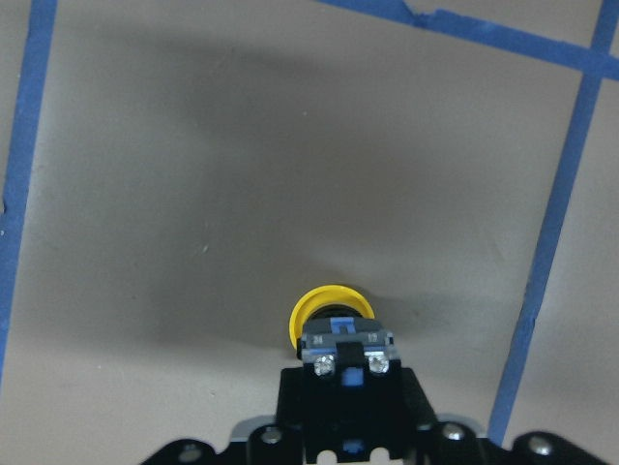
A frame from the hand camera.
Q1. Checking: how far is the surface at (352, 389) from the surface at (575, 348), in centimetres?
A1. Close to 14.4 cm.

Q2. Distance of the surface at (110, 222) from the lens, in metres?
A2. Around 0.197 m.

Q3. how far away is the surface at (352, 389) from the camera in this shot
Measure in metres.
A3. Somewhere near 0.136 m.

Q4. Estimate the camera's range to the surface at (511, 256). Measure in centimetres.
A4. The camera is 21.2 cm from the surface at (511, 256).

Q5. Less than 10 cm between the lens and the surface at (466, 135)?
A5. no

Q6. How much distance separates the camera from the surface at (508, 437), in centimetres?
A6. 22.3 cm.

